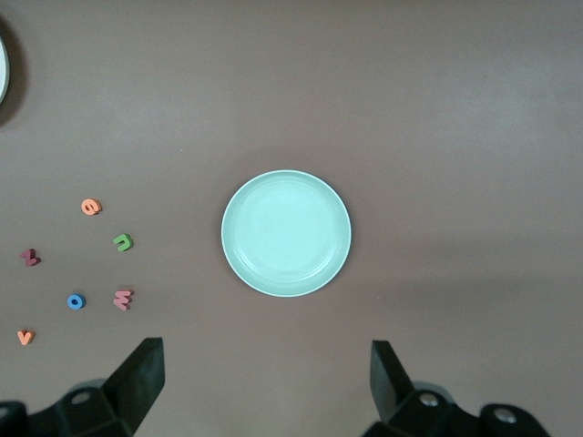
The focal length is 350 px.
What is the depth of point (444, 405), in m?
0.10
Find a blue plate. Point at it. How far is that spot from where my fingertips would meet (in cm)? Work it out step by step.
Where the fingertips would meet: at (270, 348), depth: about 16.4 cm
Blue plate: at (286, 222), depth: about 55.7 cm
Forward = object depth - fingertip depth = 55.7 - 16.4 = 39.3 cm
Right of the fingertips: about -0.1 cm
Down from the fingertips: about -5.6 cm
Total distance = sqrt(forward^2 + right^2 + down^2) = sqrt(39.3^2 + (-0.1)^2 + (-5.6)^2) = 39.7 cm
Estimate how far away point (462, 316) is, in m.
0.57
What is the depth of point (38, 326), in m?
0.60
